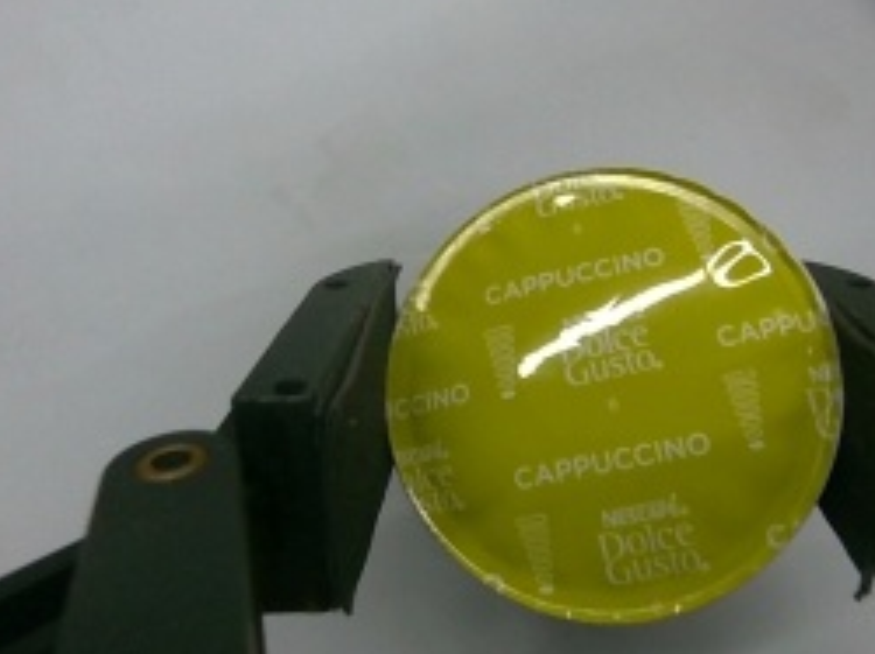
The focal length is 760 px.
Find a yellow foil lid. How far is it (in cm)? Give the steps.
Position in the image: (614, 403)
Edge pixels: (455, 237), (771, 554)
Apparent size = √((771 - 455)² + (554 - 237)²) = 448 px
Real size ≈ 5.0 cm
Depth = focal length · real size / apparent size = 760 · 5.0 / 448 = 8.5 cm
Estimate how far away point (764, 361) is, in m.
0.084
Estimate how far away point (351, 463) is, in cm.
7.8
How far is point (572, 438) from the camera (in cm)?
8.4
